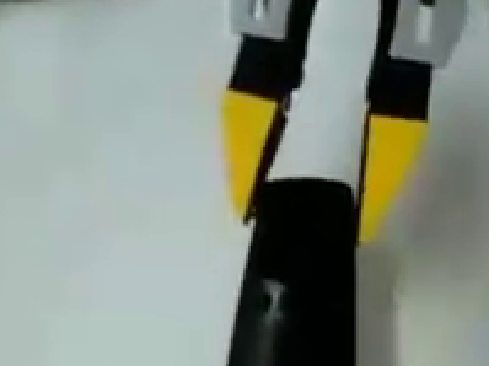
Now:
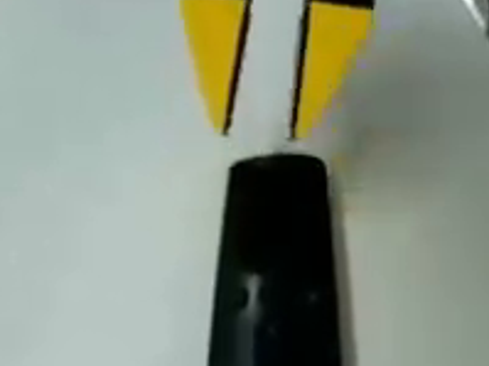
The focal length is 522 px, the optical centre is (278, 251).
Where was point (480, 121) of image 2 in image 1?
out of view
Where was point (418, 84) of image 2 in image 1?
[471, 157]
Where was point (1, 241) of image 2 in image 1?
[91, 281]
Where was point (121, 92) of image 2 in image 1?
[199, 147]
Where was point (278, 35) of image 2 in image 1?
[343, 101]
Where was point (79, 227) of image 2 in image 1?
[168, 274]
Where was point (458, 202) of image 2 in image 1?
out of view
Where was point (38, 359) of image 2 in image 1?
out of view
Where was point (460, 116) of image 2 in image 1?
out of view
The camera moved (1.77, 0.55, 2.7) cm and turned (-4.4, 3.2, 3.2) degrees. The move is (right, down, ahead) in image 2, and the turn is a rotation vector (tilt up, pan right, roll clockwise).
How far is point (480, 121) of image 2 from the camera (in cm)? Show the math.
Same point in image 1: out of view, so can't triangulate
Depth ≈ 23.1 cm
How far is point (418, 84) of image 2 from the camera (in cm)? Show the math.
Same point in image 1: (471, 157)
Lens distortion: too large to triangulate
Depth ≈ 25.2 cm
